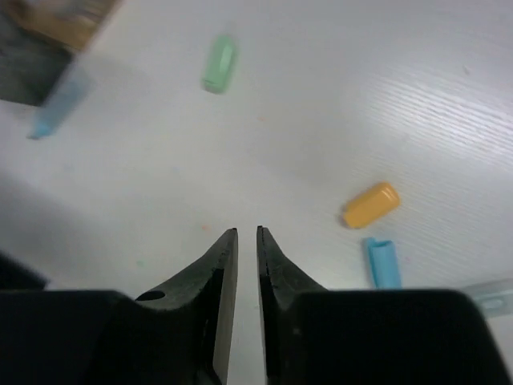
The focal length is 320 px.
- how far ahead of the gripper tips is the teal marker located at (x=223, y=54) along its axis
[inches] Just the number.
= 7.7
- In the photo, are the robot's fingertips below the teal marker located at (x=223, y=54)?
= yes
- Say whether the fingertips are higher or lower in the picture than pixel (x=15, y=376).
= higher
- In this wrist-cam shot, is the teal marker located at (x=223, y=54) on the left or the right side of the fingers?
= left
